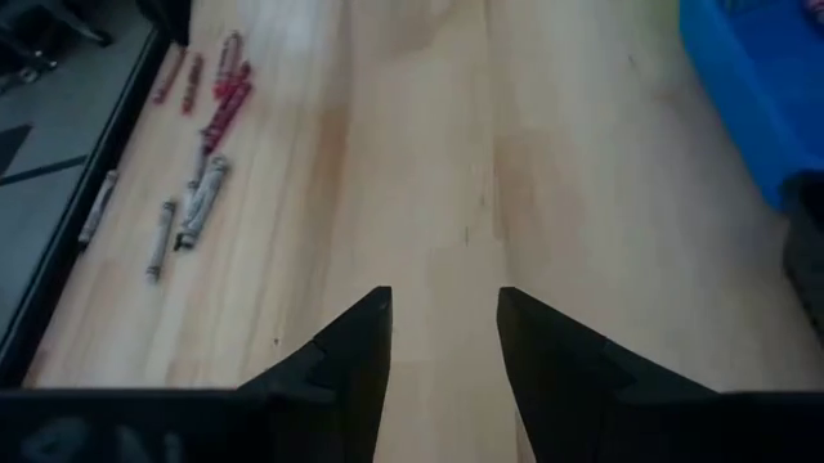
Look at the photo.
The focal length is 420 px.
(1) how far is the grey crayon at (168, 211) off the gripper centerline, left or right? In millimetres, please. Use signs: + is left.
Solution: 220
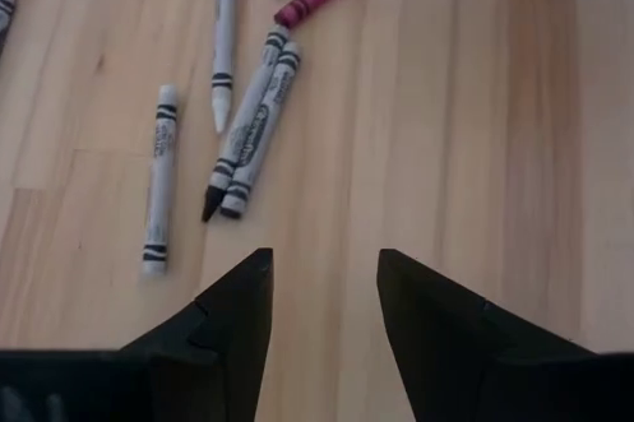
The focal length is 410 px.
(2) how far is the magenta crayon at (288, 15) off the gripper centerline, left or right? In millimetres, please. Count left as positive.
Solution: 14
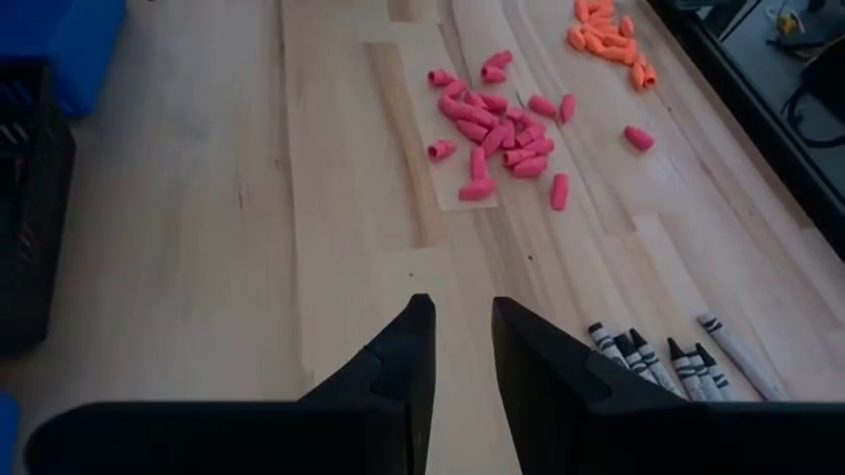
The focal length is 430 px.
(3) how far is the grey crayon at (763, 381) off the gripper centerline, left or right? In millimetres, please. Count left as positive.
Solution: -186
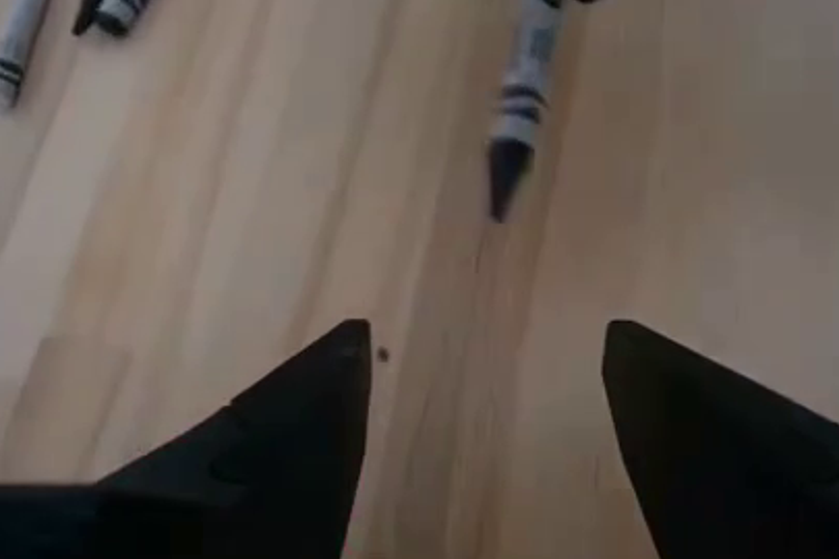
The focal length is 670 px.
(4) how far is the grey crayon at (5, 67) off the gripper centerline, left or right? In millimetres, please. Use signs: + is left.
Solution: 135
